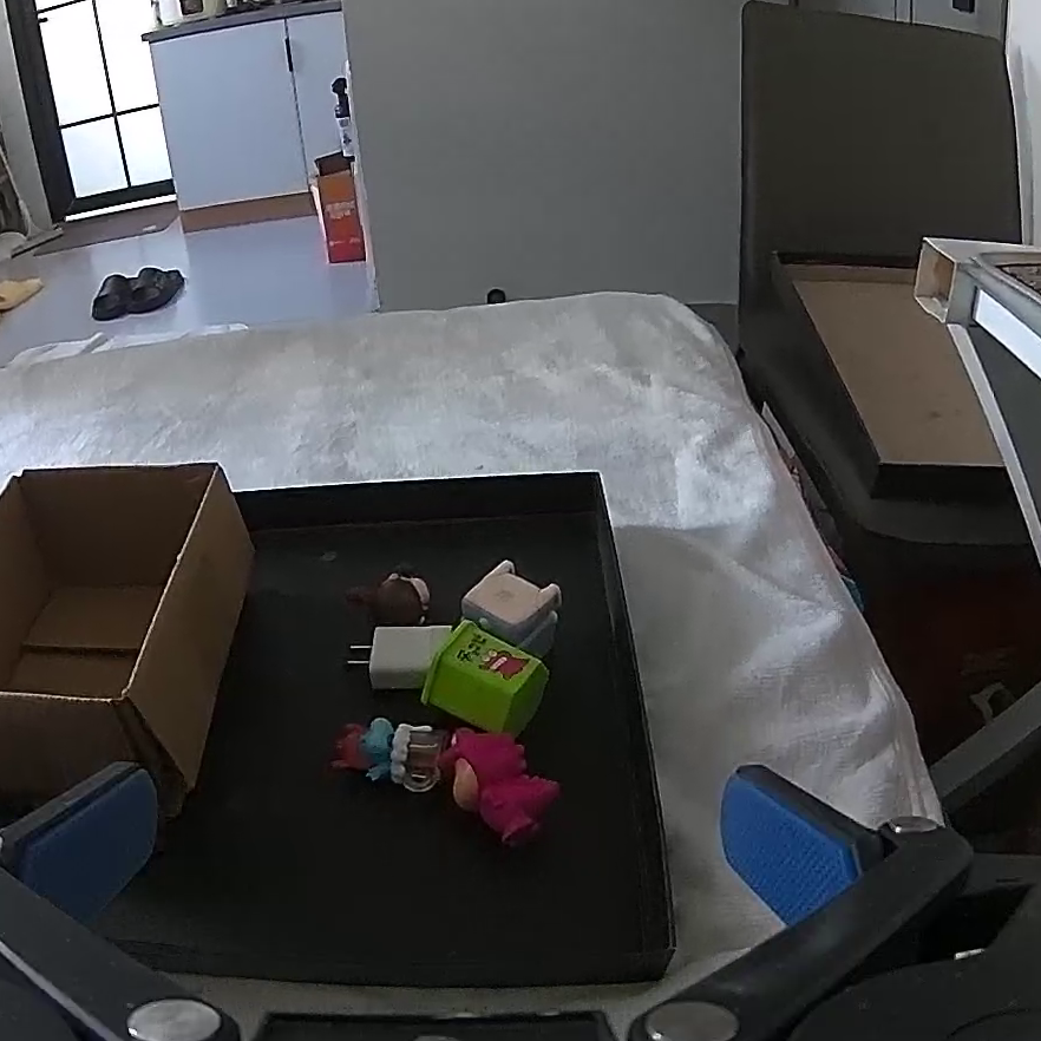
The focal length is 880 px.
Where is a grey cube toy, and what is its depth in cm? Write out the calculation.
Location: (510, 603)
Endpoints: (475, 585), (557, 626)
Apparent size = sqrt((557 - 475)^2 + (626 - 585)^2) = 92 px
True size: about 5.0 cm
Depth = focal length * true size / apparent size = 880 * 5.0 / 92 = 47.8 cm
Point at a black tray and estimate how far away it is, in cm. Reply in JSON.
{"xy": [635, 725], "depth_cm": 42.1}
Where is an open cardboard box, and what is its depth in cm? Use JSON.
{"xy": [80, 630], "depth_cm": 51.2}
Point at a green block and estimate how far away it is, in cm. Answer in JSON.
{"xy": [484, 680], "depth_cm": 41.8}
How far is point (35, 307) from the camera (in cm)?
236.7
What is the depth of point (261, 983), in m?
0.34
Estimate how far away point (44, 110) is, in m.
2.85
